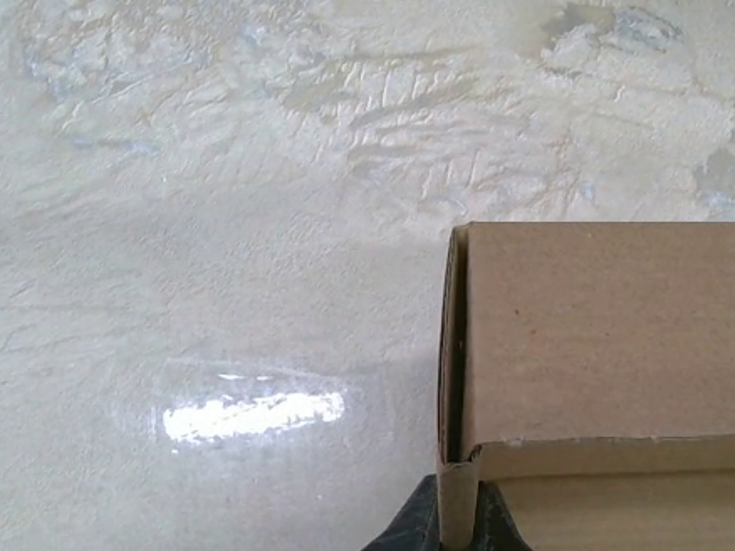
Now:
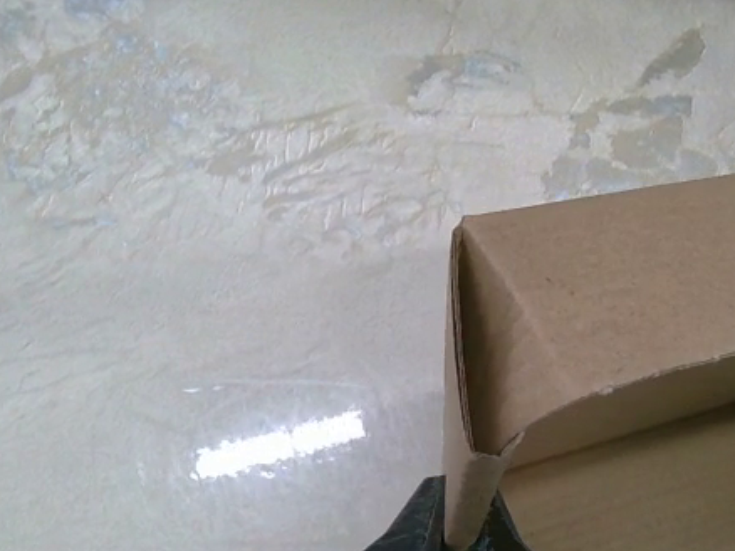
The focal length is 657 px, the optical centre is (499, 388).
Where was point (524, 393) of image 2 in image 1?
moved
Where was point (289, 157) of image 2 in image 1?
[387, 100]
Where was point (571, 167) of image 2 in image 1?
[730, 165]
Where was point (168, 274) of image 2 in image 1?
[217, 225]
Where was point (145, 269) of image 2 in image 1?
[187, 215]
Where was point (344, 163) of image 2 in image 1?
[455, 119]
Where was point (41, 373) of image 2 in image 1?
[36, 330]
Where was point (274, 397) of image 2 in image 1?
[335, 399]
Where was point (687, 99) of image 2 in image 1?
out of view
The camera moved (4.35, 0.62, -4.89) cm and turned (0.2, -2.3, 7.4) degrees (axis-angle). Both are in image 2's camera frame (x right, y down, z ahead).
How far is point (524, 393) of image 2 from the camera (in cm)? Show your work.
Match in image 1: it moved, so can't triangulate
Depth by eye ≈ 9.4 cm
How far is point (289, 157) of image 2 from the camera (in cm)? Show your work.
Match in image 1: (387, 100)
Lens distortion: small
With the camera's turn undone = (387, 100) rotated by (-0.2, 2.3, -7.4) degrees = (378, 120)
Disparity in x = 378 - 289 = 89 px
Pixels from centre = 378 - 499 = -121 px
Depth = (focal length × move right - pixels from centre × move ahead) / disparity = (657 × 4.35 - (-121) × (-4.89)) / 89 = (2857.95 - 591.69) / 89 = 2266.26 / 89 = 25.5 cm
